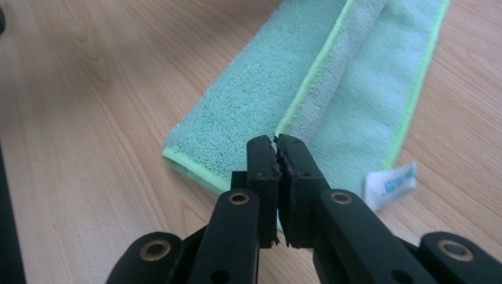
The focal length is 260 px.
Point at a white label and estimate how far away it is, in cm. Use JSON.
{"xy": [388, 182], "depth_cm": 15.4}
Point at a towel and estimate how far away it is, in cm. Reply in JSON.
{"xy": [330, 94], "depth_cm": 17.3}
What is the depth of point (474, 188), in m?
0.146
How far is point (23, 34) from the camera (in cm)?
29.0
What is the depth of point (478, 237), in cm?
13.4
